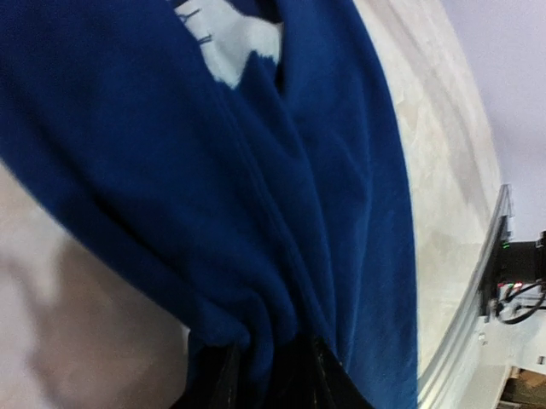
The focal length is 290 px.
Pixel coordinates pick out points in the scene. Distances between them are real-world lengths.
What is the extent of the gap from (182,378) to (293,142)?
0.305ft

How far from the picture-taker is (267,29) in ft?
0.359

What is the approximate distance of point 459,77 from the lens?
0.310 metres

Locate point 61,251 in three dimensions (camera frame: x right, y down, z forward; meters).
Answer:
(-0.060, 0.015, 0.068)

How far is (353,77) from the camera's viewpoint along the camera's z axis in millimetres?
136

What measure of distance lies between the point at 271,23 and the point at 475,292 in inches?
13.25

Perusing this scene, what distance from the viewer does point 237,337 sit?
3.26 inches

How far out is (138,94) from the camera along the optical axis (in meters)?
0.077

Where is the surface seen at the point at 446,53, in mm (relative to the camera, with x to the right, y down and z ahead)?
(225, -189, 293)

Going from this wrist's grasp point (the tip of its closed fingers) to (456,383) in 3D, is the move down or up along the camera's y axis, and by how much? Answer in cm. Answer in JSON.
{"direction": "down", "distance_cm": 15.3}

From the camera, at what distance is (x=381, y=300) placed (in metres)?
0.148

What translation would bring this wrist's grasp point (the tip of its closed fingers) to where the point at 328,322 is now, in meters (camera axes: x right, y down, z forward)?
(0.021, -0.007, 0.007)

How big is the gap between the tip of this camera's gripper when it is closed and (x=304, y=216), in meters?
0.049

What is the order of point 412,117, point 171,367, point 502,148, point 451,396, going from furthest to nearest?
point 502,148, point 451,396, point 412,117, point 171,367

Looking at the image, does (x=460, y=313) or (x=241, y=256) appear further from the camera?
(x=460, y=313)

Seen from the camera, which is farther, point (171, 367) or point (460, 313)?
point (460, 313)

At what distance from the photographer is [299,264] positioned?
0.315 ft

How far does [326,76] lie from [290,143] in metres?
0.047

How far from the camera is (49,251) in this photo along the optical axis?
0.215 feet

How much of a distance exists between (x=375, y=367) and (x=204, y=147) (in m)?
0.149

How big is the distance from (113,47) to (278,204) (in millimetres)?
75

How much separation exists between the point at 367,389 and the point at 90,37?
204 millimetres

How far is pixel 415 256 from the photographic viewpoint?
0.533 ft

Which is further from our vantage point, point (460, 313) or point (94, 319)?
point (460, 313)

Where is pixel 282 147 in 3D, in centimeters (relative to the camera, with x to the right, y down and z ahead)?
(0.4, -1.9, 10.2)

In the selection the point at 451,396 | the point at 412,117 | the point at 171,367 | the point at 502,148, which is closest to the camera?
the point at 171,367

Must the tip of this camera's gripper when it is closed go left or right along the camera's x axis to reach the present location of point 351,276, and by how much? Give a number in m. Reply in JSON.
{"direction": "right", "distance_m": 0.034}
